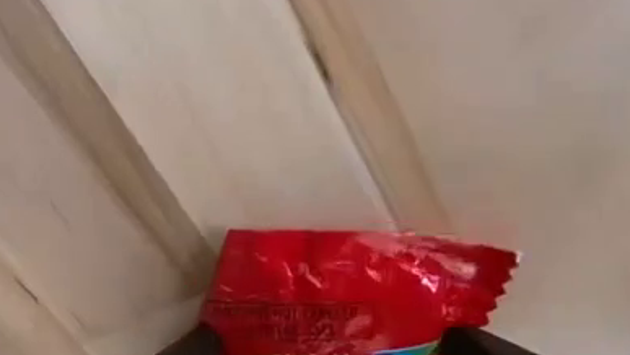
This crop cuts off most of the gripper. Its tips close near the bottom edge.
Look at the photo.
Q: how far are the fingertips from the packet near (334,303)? ~1.8 cm
